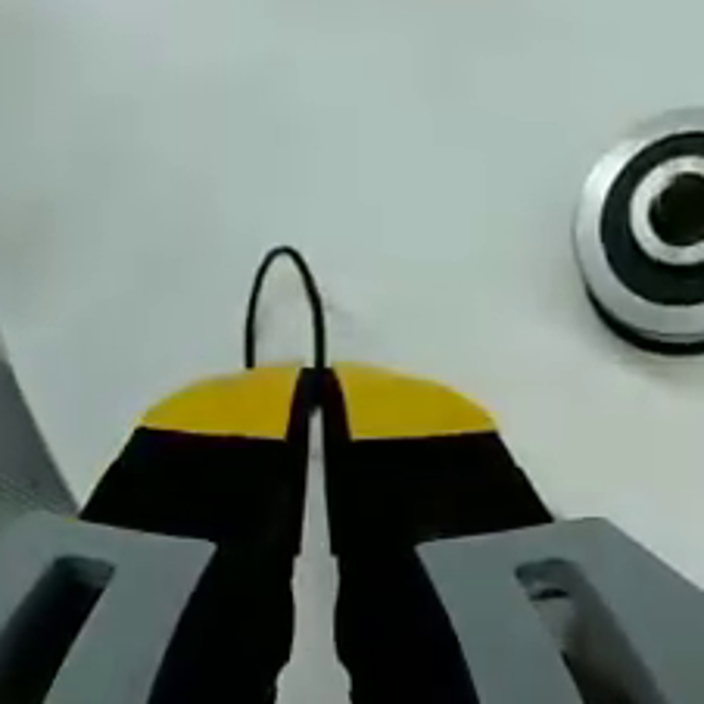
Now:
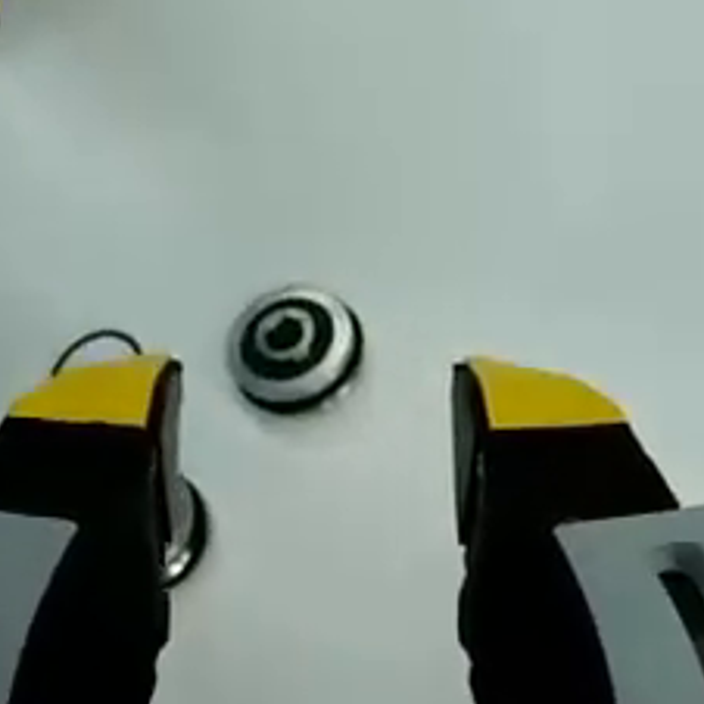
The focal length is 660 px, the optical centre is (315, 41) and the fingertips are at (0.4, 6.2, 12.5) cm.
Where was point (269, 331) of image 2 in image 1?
[654, 218]
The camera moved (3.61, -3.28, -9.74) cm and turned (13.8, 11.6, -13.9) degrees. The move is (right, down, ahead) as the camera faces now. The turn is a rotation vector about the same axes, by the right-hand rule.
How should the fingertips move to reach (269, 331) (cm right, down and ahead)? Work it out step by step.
Same point in image 1: (654, 218)
Lens distortion: too large to triangulate
Depth by eye ≈ 19.4 cm
Right of the camera ≈ -1.5 cm
Down from the camera ≈ 9.2 cm
Offset = (right, down, depth) - fingertips = (-1.5, 9.2, 19.4) - (0.4, 6.2, 12.5) = (-1.9, 3.0, 6.9) cm
Between the fingers? no
